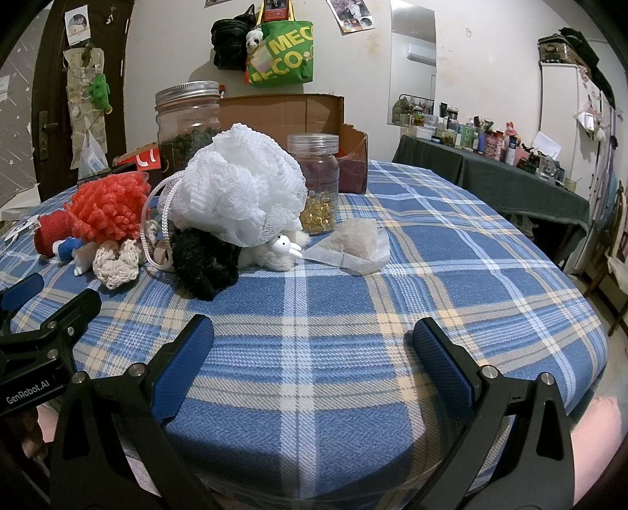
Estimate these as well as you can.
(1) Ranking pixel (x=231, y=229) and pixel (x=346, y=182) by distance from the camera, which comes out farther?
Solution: Given pixel (x=231, y=229) and pixel (x=346, y=182), the farther one from the lens is pixel (x=346, y=182).
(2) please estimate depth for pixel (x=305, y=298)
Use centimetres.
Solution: Relative to the camera, pixel (x=305, y=298) sits at a depth of 13.0 cm.
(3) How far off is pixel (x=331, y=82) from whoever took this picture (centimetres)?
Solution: The distance between the lens and pixel (x=331, y=82) is 110.9 cm.
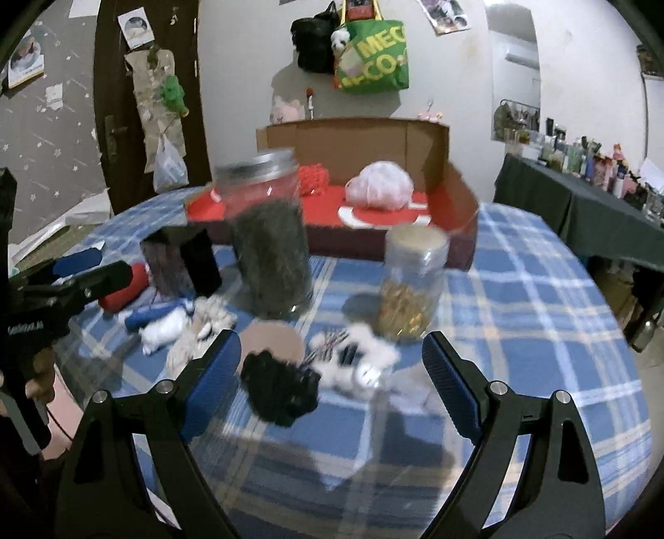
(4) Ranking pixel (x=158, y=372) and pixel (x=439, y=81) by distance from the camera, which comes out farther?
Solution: Given pixel (x=158, y=372) and pixel (x=439, y=81), the farther one from the lens is pixel (x=439, y=81).
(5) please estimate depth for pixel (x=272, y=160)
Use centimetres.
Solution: Relative to the camera, pixel (x=272, y=160) sits at a depth of 13.9 cm.
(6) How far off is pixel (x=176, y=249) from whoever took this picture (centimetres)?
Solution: The distance between the lens and pixel (x=176, y=249) is 19.1 cm.
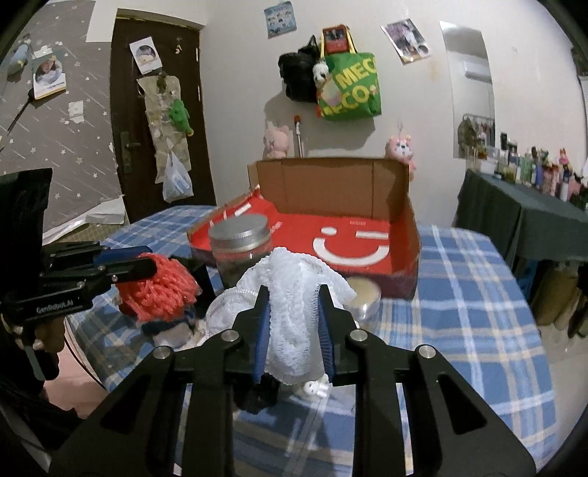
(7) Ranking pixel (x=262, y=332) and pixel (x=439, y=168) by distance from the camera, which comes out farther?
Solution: Given pixel (x=262, y=332) and pixel (x=439, y=168), the farther one from the lens is pixel (x=439, y=168).
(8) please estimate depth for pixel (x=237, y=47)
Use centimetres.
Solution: Relative to the camera, pixel (x=237, y=47) sits at a depth of 118.7 cm.
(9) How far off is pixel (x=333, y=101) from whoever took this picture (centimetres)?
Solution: The distance between the lens and pixel (x=333, y=101) is 101.3 cm.
